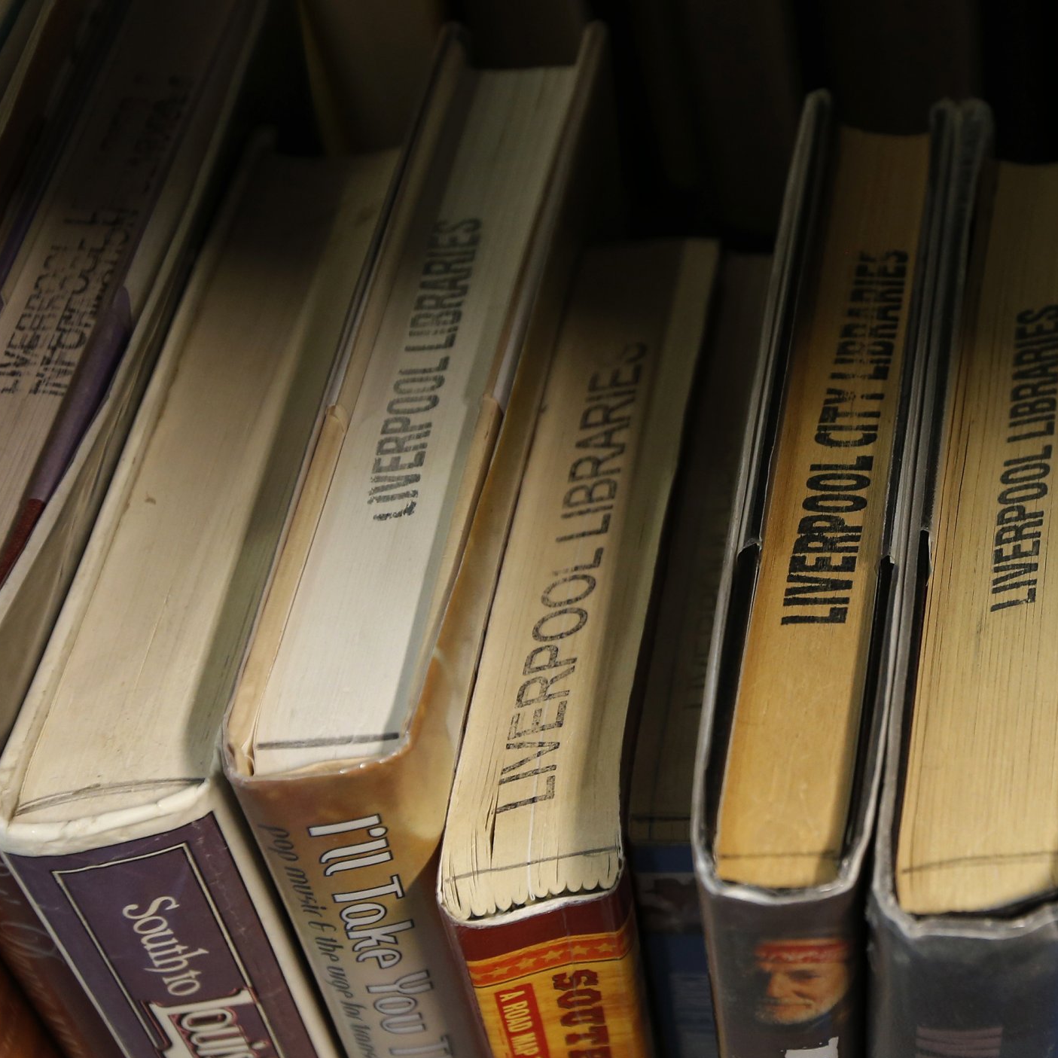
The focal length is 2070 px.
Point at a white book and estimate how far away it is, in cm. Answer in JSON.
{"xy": [415, 425], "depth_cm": 36.2}
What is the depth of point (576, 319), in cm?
39.9
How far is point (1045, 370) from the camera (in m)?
0.354
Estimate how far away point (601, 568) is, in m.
0.361
